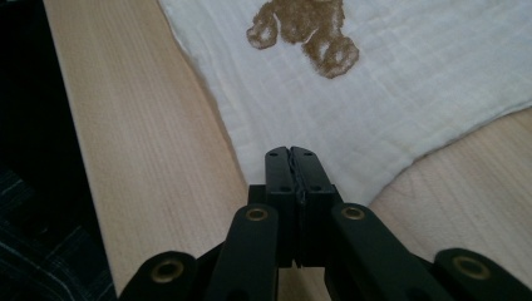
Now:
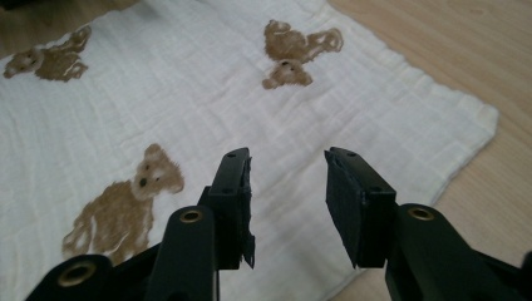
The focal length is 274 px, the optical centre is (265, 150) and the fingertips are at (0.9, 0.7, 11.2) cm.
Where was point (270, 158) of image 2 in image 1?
out of view
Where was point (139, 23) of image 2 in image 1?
out of view
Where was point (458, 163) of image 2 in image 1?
out of view
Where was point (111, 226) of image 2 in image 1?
[296, 22]
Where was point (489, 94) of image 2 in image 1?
out of view
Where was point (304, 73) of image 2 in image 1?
out of view
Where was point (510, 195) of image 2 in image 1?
out of view
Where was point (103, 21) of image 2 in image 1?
out of view
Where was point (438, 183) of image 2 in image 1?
out of view
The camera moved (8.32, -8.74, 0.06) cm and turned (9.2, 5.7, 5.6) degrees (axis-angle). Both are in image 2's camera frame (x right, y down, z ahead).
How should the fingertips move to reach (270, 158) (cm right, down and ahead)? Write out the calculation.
Match in image 1: out of view, so can't triangulate
Estimated depth ≈ 16.6 cm
Right of the camera = (x - centre x) * depth / focal length = (270 - 265) * 16.6 / 274 = 0.3 cm
Down from the camera = (y - centre y) * depth / focal length = (158 - 150) * 16.6 / 274 = 0.5 cm
From the fingertips = (right, down, depth) - fingertips = (0.3, 0.5, 16.6) - (0.9, 0.7, 11.2) = (-0.6, -0.2, 5.4) cm
If I closed now, would that point be between the fingertips? no
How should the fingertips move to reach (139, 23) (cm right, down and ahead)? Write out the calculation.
Match in image 1: out of view, so can't triangulate
Estimated depth ≈ 25.0 cm
Right of the camera ≈ -11.6 cm
Down from the camera ≈ -11.7 cm
From the fingertips = (right, down, depth) - fingertips = (-11.6, -11.7, 25.0) - (0.9, 0.7, 11.2) = (-12.5, -12.4, 13.8) cm
If I closed now, would that point be between the fingertips? no
